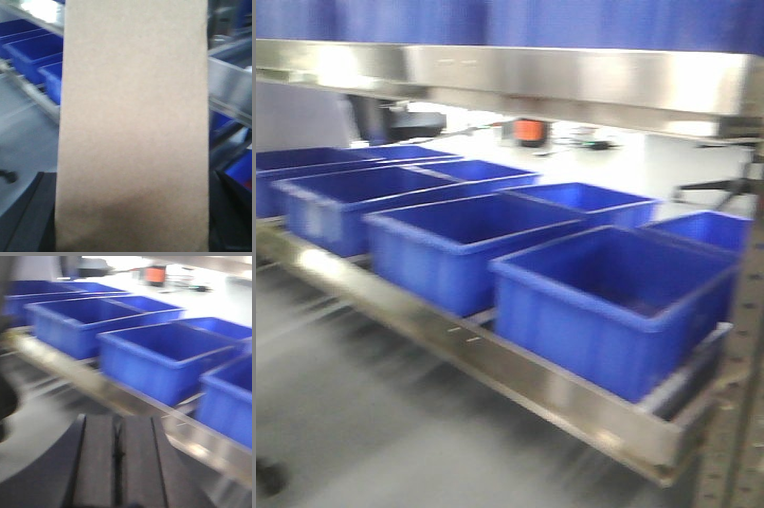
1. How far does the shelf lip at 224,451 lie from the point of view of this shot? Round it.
about 99cm
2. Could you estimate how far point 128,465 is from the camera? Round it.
about 9cm
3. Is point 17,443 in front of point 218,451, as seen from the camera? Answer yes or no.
no
